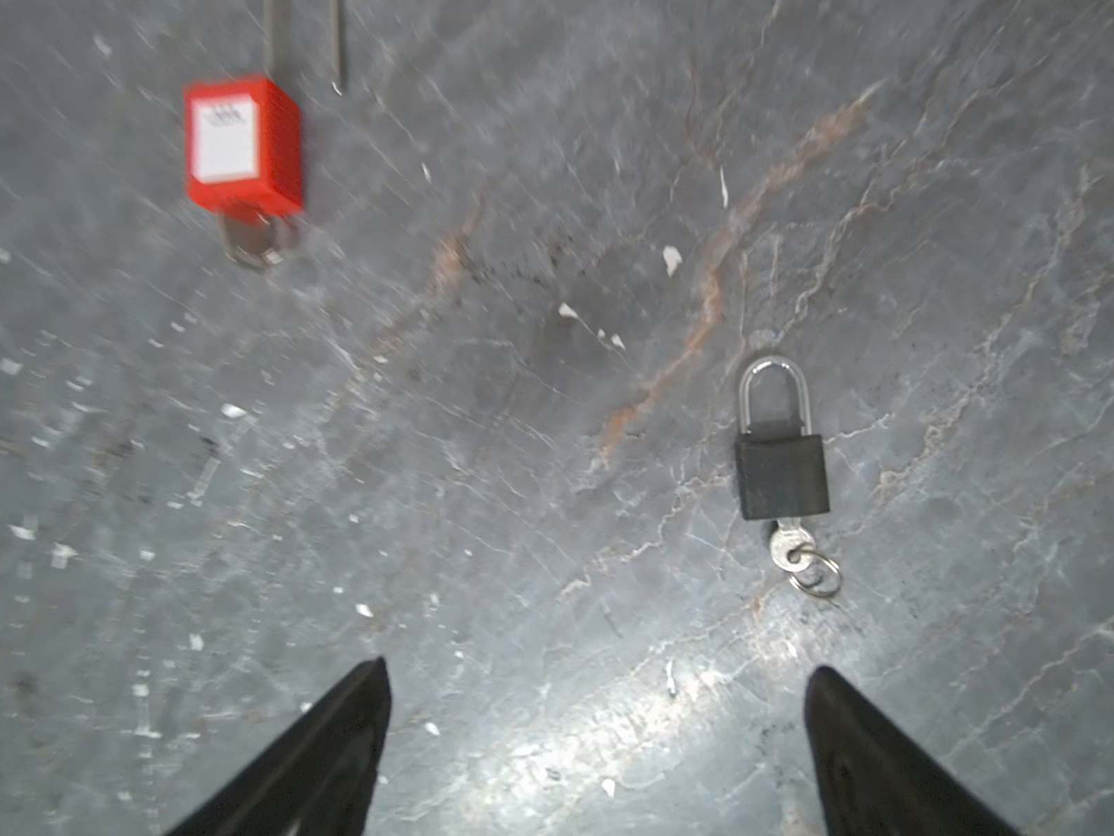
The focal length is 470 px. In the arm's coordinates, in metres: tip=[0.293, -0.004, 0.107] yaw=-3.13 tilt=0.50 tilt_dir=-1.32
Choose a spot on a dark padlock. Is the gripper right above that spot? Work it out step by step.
Dark padlock: at (782, 465)
Spot straight below the gripper: (623, 549)
Error right in the image: about 0.060 m
Error up in the image: about 0.034 m
Image right, in the arm's axes = (cos(yaw), sin(yaw)) = (cos(-3.13), sin(-3.13)) = (-1.000, -0.012)
Image up, in the arm's axes = (-sin(yaw), cos(yaw)) = (0.012, -1.000)
Move = error right * image right + error up * image up = 0.060 * (-1.000, -0.012) + 0.034 * (0.012, -1.000) = (-0.060, -0.035) m
Goal = tip + move = (0.293, -0.004) + (-0.060, -0.035) = (0.233, -0.039) m
Distance to move = sqrt((-0.060)^2 + (-0.035)^2) = 0.069 m
Lined up (within 0.02 m)? 0.069 >= 0.02, so no
